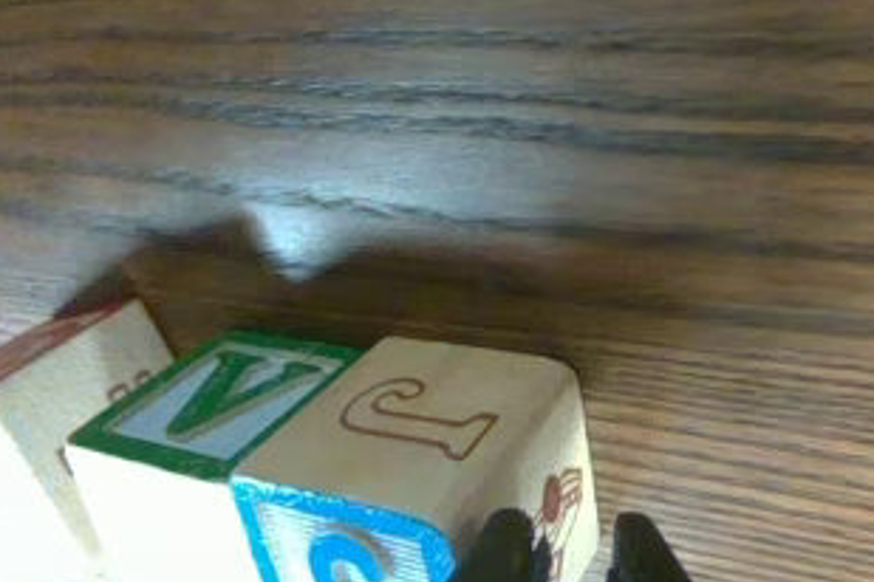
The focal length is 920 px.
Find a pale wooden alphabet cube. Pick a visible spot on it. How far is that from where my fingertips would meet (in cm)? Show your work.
Where the fingertips would meet: pixel (564, 557), depth ≈ 9.5 cm
Pale wooden alphabet cube: pixel (439, 439), depth ≈ 10.4 cm
Ahead = object depth - fingertip depth = 10.4 - 9.5 = 0.9 cm
Right of the fingertips ≈ -1.4 cm
Down from the fingertips ≈ -1.0 cm
Total distance = √(ahead² + right² + down²) = √(0.9² + (-1.4)² + (-1.0)²) = 1.9 cm
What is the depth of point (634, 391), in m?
0.112
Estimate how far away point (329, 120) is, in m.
0.115
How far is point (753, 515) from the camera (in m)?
0.111
